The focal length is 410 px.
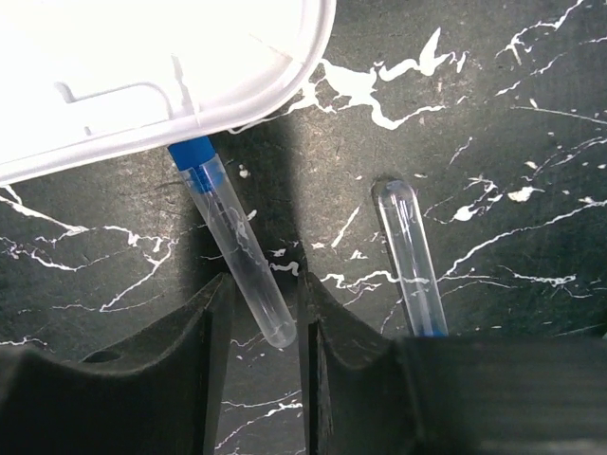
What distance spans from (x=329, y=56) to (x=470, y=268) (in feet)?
0.316

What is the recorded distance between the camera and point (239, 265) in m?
0.145

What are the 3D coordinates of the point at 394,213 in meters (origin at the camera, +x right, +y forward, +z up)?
(0.031, 0.145, 0.005)

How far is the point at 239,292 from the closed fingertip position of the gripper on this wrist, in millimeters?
12

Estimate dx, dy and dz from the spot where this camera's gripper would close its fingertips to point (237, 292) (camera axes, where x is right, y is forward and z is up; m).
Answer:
(-0.010, 0.005, -0.005)

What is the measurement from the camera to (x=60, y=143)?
0.384ft

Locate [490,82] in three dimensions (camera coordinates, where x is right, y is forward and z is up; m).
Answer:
(0.061, 0.137, 0.047)

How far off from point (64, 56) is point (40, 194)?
4.6 cm

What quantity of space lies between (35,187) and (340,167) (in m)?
0.101

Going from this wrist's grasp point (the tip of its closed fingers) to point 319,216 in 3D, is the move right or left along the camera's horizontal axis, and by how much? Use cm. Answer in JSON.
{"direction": "right", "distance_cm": 2.0}

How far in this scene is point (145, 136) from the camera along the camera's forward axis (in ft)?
0.379

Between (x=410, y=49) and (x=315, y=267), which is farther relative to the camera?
(x=315, y=267)

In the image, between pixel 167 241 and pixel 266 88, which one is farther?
pixel 167 241

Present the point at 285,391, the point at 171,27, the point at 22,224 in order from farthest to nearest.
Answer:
the point at 285,391 > the point at 22,224 > the point at 171,27

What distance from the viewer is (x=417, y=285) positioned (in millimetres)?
161

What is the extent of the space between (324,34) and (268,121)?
1.28 inches

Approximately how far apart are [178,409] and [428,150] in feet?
0.365

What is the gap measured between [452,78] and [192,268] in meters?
0.109

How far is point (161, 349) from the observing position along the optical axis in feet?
0.249

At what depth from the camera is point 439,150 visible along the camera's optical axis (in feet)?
0.470

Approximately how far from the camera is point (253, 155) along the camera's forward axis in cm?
13.5

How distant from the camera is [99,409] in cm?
4.9

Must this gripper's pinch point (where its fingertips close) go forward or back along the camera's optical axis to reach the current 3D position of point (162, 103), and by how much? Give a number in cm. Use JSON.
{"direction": "back", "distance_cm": 3.2}

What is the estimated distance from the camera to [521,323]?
177 millimetres

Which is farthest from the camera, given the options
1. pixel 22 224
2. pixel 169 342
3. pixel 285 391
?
pixel 285 391

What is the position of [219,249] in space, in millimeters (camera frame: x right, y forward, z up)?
(-30, 146, -8)

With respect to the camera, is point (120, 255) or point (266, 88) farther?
point (120, 255)
